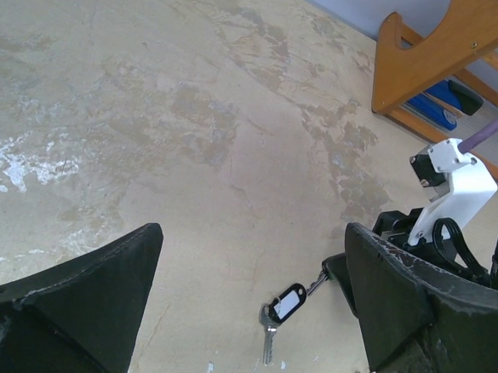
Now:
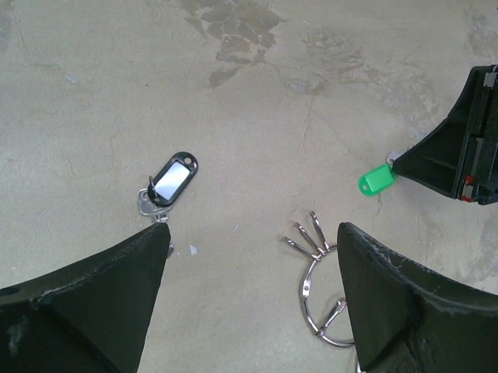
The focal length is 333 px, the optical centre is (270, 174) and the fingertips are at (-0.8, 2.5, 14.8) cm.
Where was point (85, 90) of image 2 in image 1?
[254, 214]
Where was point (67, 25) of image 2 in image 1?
[258, 164]
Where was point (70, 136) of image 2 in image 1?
[235, 246]
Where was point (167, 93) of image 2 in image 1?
[302, 233]
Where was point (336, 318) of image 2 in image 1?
out of view
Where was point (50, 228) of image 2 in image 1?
[202, 311]
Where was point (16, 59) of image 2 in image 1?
[223, 179]
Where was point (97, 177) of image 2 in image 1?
[241, 283]
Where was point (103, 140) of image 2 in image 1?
[253, 256]
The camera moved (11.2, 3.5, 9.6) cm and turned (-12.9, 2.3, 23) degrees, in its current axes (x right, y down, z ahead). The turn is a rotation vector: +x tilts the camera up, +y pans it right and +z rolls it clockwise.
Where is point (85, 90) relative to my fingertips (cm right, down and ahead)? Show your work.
Same point in image 1: (254, 214)
Lens distortion: small
Corrected for the turn = (254, 214) rotated by (12.9, -2.3, -23) degrees = (243, 146)
Shift in x = 243 - 85 = 158 px
Pixels from centre = 243 - 270 = -27 px
Depth = (focal length * move right - pixels from centre * move ahead) / shift = (333 * 11.2 - (-27) * 9.6) / 158 = (3729.6 - (-259.2)) / 158 = 3988.8 / 158 = 25.2 cm
Right of the camera ≈ -14.2 cm
Down from the camera ≈ -6.5 cm
Offset = (right, down, depth) - fingertips = (-14.2, -6.5, 25.2) - (-0.8, 2.5, 14.8) = (-13.4, -9.0, 10.4) cm
If I closed now, would that point be between the fingertips? no
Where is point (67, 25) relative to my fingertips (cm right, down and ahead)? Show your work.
Same point in image 1: (258, 164)
Lens distortion: small
Corrected for the turn = (258, 164) rotated by (12.9, -2.3, -23) degrees = (226, 98)
Shift in x = 226 - 67 = 159 px
Pixels from centre = 226 - 270 = -44 px
Depth = (focal length * move right - pixels from centre * move ahead) / shift = (333 * 11.2 - (-44) * 9.6) / 159 = (3729.6 - (-422.4)) / 159 = 4152 / 159 = 26.1 cm
Right of the camera ≈ -16.2 cm
Down from the camera ≈ -11.9 cm
Offset = (right, down, depth) - fingertips = (-16.2, -11.9, 26.1) - (-0.8, 2.5, 14.8) = (-15.4, -14.4, 11.3) cm
If I closed now, would that point be between the fingertips? no
